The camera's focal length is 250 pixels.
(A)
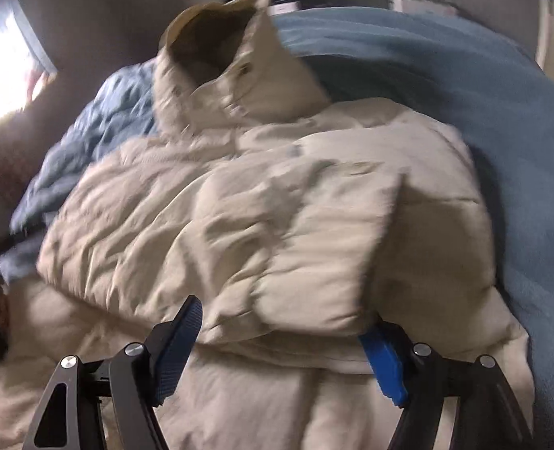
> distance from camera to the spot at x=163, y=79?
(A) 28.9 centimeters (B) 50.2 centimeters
(A) 28.9 centimeters
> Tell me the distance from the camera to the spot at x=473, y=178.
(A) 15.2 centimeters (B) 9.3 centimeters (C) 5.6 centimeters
(A) 15.2 centimeters
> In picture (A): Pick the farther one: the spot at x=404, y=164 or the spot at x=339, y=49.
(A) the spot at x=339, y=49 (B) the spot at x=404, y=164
(A) the spot at x=339, y=49
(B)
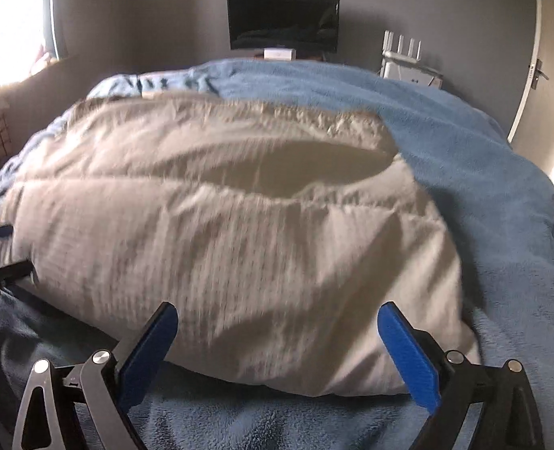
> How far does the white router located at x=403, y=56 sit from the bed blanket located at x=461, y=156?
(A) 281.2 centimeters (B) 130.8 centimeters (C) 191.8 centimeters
(B) 130.8 centimeters
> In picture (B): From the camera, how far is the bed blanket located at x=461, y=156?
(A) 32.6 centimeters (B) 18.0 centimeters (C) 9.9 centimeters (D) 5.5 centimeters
(A) 32.6 centimeters
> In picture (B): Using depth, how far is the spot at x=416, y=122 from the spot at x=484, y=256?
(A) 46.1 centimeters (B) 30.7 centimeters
(B) 30.7 centimeters
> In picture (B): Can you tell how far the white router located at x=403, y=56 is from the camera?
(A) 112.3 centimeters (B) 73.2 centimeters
(A) 112.3 centimeters
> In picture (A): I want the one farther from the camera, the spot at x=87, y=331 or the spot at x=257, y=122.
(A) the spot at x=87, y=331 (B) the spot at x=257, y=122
(B) the spot at x=257, y=122
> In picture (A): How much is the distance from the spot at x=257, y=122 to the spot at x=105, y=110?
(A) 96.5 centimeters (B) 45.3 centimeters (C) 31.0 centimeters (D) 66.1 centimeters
(D) 66.1 centimeters
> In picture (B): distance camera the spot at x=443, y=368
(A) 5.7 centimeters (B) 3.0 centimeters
(A) 5.7 centimeters
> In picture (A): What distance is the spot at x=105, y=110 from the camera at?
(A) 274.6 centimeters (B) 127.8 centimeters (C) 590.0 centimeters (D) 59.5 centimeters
(D) 59.5 centimeters
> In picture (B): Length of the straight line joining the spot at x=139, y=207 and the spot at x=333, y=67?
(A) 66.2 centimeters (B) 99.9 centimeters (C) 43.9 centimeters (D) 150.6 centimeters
(A) 66.2 centimeters
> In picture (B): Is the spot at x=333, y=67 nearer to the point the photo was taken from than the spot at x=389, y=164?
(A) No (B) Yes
(A) No
